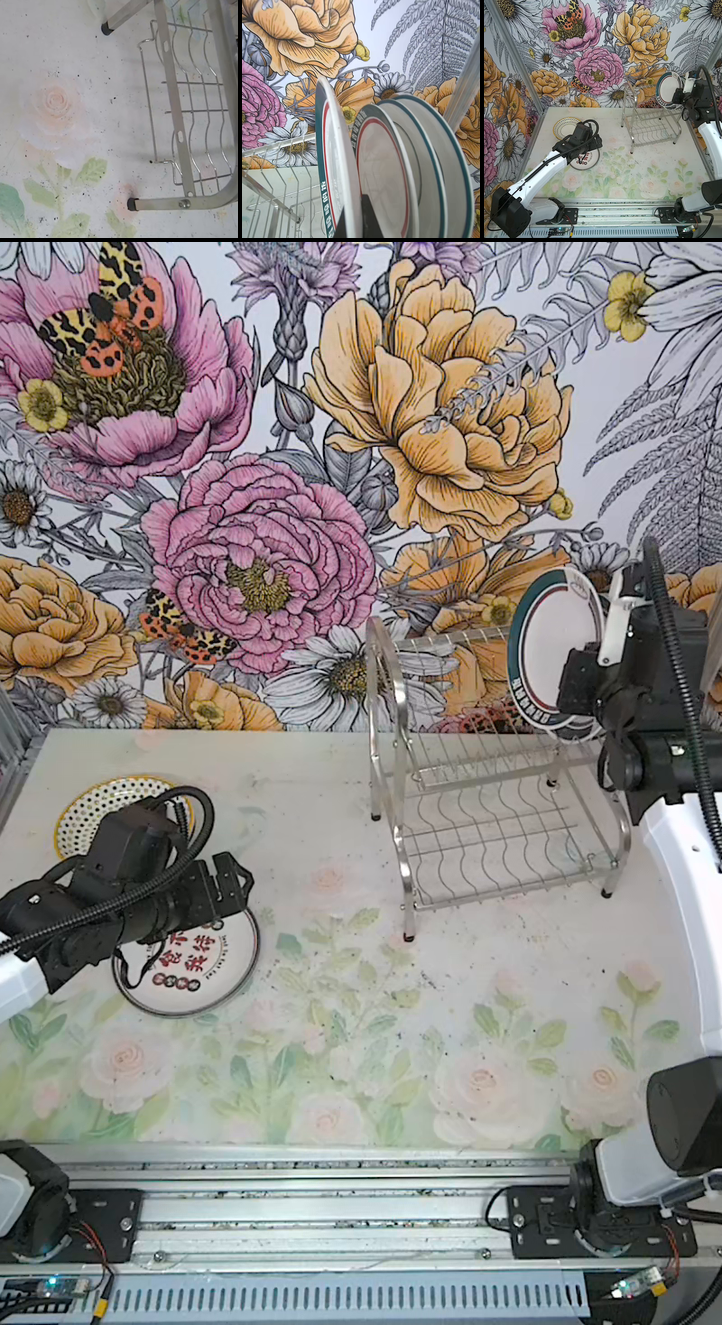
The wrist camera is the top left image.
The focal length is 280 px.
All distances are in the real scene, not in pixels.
The distance of the point at x=121, y=27 from the point at x=135, y=142 is about 6.3 in.
The point at x=135, y=142 is at a depth of 16.2 in.
The distance separating the point at x=128, y=95 and the point at x=106, y=76 is roughly 1.7 in.
The depth of the point at x=121, y=27 is 17.4 in.
The point at x=50, y=19 is at a depth of 14.0 in.
